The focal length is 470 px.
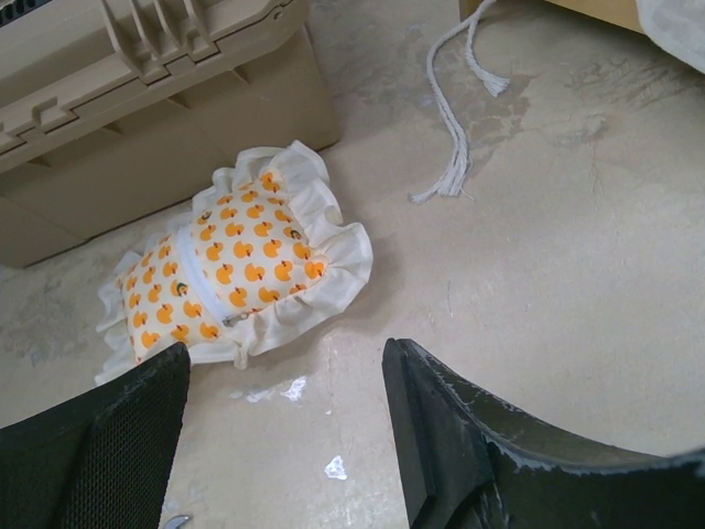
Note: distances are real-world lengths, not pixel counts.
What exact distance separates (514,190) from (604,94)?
0.12 meters

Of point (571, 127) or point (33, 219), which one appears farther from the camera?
point (33, 219)

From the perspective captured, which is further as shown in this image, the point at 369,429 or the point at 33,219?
the point at 33,219

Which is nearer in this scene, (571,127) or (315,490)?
(315,490)

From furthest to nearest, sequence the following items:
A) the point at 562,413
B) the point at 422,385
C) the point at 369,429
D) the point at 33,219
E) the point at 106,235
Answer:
the point at 106,235 > the point at 33,219 > the point at 369,429 > the point at 562,413 > the point at 422,385

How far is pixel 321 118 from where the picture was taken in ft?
1.41

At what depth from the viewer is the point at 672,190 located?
372mm

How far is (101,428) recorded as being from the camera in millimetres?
80

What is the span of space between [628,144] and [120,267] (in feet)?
1.59

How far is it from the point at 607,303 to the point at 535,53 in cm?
24.6

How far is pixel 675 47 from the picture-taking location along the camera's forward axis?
33.5cm

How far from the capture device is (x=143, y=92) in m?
0.33

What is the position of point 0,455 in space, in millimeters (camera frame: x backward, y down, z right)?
(-57, 25, -45)

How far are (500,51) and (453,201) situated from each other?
167 millimetres

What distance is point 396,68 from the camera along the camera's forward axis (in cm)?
49.2

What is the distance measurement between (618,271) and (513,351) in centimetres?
9.6

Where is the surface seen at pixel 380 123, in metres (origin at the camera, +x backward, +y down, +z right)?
(-0.469, -0.138, 0.026)

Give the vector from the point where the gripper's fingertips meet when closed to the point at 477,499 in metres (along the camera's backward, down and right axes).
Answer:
(0.069, 0.013, 0.039)

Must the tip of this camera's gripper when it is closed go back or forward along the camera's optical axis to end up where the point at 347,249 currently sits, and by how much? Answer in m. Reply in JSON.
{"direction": "forward", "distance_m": 0.226}

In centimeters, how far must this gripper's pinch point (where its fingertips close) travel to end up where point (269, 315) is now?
22.7

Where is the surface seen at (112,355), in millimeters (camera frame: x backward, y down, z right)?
(-426, 85, -225)

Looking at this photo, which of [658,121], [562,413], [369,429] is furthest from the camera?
[658,121]

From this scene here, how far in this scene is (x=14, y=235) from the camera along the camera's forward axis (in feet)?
1.51

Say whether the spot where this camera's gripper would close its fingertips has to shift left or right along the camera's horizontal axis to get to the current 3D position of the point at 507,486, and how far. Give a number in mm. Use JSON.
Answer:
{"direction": "right", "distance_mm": 40}

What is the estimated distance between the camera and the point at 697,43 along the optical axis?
0.33 metres

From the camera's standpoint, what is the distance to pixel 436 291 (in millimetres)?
389

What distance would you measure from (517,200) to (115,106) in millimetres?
322
